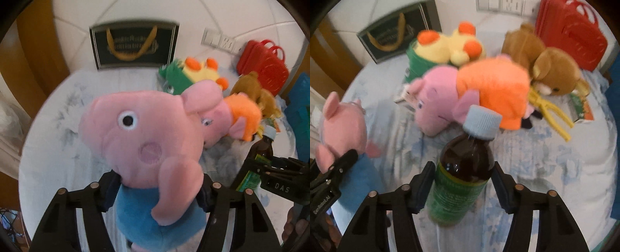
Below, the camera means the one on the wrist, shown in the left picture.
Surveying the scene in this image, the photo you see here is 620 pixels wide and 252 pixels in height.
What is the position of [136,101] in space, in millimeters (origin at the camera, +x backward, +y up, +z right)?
(-75, 19, -11)

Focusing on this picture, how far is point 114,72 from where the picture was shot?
361 mm

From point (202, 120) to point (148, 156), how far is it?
17.8 centimetres

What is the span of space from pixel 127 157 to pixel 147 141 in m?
0.017

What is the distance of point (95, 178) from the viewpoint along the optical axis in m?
0.197

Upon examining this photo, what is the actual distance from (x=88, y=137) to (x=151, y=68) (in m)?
0.378

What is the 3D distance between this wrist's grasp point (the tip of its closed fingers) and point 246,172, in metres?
0.160

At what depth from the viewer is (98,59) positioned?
1.066 ft

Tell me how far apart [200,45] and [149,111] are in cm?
51.6

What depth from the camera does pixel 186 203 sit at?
0.216 feet

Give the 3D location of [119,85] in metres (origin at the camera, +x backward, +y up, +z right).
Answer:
(-0.324, 0.133, -0.103)

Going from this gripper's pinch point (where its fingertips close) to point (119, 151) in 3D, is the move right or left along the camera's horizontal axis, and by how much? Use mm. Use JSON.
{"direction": "left", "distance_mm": 23}

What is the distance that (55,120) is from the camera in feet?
0.829

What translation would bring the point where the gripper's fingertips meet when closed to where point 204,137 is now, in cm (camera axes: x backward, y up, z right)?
(-8.7, 2.2, 9.8)

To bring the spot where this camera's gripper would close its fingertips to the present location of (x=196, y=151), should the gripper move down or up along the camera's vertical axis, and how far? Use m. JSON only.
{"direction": "up", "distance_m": 0.020}

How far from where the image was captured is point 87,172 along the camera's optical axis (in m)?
0.201

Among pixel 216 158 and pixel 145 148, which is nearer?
pixel 145 148

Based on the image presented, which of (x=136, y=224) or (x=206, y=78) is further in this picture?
(x=206, y=78)

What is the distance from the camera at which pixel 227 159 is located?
0.232 m

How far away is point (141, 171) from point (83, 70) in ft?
1.576

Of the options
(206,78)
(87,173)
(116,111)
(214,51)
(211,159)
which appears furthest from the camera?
(214,51)

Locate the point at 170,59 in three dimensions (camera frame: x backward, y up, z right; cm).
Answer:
(-35.0, 24.3, 5.8)

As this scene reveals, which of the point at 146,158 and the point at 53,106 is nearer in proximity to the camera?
the point at 146,158

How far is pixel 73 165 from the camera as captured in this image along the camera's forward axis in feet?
0.667

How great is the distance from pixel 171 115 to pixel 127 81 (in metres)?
0.309

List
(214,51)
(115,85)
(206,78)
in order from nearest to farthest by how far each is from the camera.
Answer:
1. (206,78)
2. (115,85)
3. (214,51)

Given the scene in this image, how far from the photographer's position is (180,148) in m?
0.073
